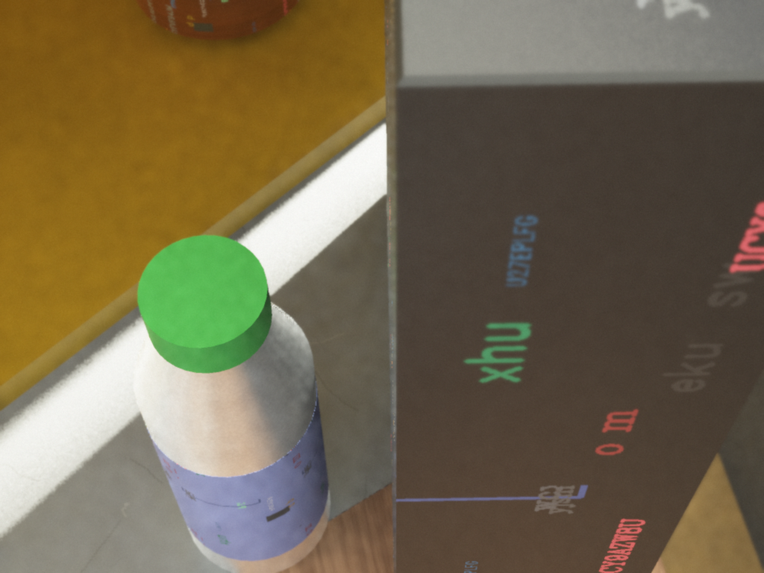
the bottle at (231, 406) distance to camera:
315 mm.
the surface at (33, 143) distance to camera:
479 mm.
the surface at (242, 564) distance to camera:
401 mm.
